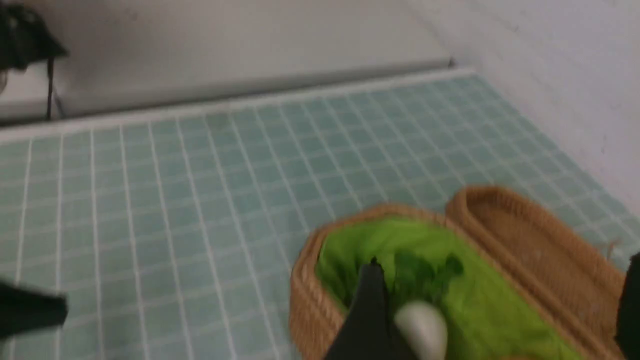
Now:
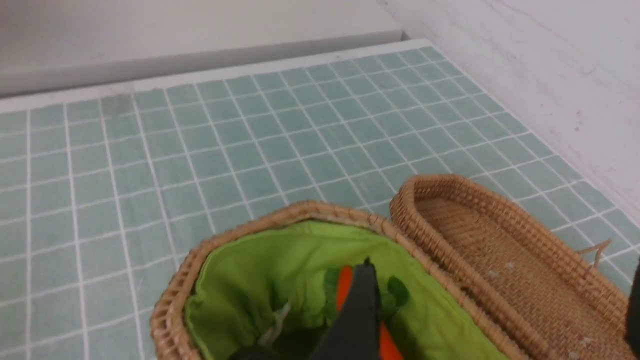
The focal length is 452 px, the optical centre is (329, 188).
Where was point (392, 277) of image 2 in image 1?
[450, 257]
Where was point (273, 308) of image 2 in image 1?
[357, 274]
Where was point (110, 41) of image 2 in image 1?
[209, 68]
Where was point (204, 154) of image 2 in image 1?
[291, 163]
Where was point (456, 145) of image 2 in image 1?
[498, 161]
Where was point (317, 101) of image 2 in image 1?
[379, 121]
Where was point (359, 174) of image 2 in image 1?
[416, 182]
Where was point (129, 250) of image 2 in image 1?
[242, 233]
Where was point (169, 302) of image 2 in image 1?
[303, 263]
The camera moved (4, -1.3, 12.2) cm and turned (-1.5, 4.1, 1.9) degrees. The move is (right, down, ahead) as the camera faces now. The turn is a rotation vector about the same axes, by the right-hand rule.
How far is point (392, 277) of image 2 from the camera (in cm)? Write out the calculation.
Same point in image 1: (450, 257)
Lens distortion: small
Corrected for the turn = (450, 257) rotated by (1.5, -4.1, -1.9) degrees = (418, 240)
Parallax in y = 240 - 277 = -37 px
Pixels from centre = 240 - 188 = 52 px
Depth = (focal length × move down - pixels from centre × move ahead) / parallax = (452 × (-1.3) - 52 × 12.2) / (-37) = (-587.6 - 634.4) / (-37) = -1222 / (-37) = 33.0 cm
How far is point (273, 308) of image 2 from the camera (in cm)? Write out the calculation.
Same point in image 1: (357, 274)
Lens distortion: small
Corrected for the turn = (357, 274) rotated by (1.5, -4.1, -1.9) degrees = (327, 261)
Parallax in x = 327 - 273 = 54 px
Pixels from centre = 327 - 329 = -2 px
Depth = (focal length × move right - pixels from centre × move ahead) / parallax = (452 × 4 - (-2) × 12.2) / 54 = (1808 - (-24.4)) / 54 = 1832.4 / 54 = 33.9 cm
